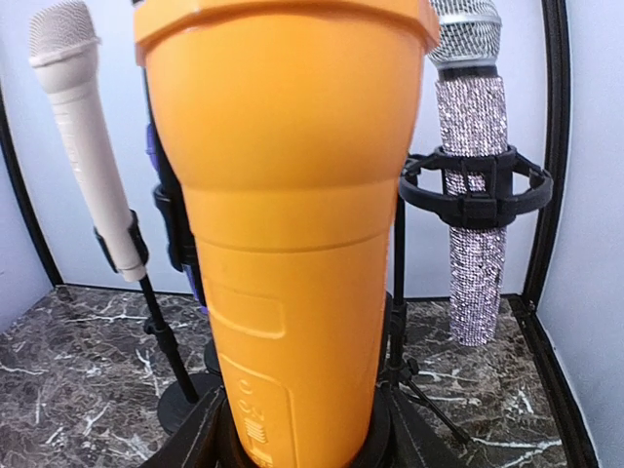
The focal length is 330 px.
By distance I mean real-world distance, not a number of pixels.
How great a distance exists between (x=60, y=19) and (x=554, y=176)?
23.94 inches

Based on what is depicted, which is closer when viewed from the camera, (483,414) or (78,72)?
(78,72)

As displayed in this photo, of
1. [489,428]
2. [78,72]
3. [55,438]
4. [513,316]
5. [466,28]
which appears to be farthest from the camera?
[513,316]

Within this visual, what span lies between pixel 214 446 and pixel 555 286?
0.59 meters

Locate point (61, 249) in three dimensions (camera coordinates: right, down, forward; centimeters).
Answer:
(-66.4, 4.0, 75.5)

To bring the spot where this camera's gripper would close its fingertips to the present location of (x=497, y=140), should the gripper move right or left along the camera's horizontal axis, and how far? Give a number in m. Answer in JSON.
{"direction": "right", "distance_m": 0.106}

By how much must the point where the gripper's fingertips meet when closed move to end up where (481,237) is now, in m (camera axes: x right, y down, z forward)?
(0.107, -0.050, 0.088)

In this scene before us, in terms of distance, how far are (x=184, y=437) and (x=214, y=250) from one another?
0.05m

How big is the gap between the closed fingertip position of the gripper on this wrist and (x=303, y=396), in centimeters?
4.5

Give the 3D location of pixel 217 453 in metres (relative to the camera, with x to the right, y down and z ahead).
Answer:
(-0.023, 0.059, 0.075)

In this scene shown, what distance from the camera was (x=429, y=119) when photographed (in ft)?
1.49

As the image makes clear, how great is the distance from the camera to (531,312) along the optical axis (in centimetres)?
51.3

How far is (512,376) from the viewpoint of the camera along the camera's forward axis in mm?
365

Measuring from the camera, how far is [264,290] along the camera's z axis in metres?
0.05

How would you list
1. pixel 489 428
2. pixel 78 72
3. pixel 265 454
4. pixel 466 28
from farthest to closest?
1. pixel 489 428
2. pixel 78 72
3. pixel 466 28
4. pixel 265 454

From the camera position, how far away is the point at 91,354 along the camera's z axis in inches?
20.15

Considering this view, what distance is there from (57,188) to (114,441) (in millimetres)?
617

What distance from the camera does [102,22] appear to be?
470mm

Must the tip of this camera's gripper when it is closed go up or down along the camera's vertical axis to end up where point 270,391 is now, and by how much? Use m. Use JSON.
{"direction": "up", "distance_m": 0.024}

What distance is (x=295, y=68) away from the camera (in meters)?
0.04

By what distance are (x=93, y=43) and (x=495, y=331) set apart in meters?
0.59

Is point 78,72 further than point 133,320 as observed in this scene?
No

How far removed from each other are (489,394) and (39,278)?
1091 mm

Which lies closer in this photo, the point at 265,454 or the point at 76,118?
the point at 265,454

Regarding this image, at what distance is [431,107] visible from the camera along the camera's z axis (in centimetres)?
44.5

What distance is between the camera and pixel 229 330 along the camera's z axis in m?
0.06

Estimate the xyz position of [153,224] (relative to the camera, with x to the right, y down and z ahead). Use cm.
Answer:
(-30.6, -2.0, 63.9)
